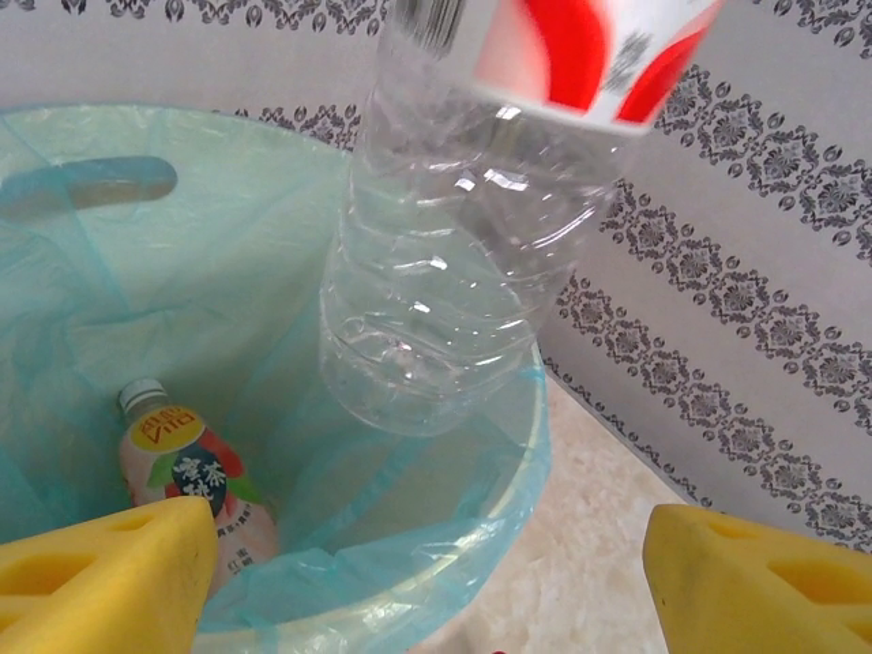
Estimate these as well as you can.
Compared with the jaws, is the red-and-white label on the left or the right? right
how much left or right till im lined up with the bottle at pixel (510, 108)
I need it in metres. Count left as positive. -0.015
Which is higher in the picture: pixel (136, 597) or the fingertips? the fingertips
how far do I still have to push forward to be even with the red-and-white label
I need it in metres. 0.040
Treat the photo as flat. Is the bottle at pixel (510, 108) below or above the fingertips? above
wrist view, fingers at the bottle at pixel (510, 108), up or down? up
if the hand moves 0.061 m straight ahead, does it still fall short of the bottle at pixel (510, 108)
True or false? false
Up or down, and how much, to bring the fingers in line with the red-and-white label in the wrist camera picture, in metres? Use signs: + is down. -0.073
